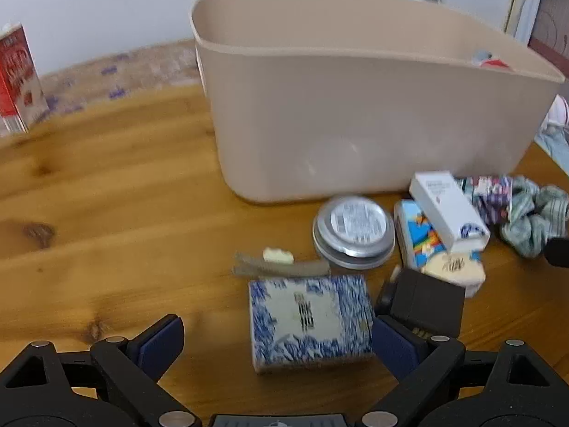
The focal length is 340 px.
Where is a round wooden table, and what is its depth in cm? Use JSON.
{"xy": [72, 235], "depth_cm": 22.6}
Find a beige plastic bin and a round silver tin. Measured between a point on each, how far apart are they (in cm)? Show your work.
Beige plastic bin: pixel (372, 119), depth ~ 18.5 cm
Round silver tin: pixel (352, 231), depth ~ 20.5 cm
Gap across the image ~ 6.5 cm
Depth gap = 20.5 - 18.5 = 2.0 cm
Distance = sqrt(gap across the image**2 + depth gap**2) = sqrt(6.5**2 + 2.0**2) = 6.8 cm
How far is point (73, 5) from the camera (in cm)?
39.2
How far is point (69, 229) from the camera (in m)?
0.230
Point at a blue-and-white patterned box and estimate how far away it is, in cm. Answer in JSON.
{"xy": [308, 321], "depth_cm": 16.5}
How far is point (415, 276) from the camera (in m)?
0.172
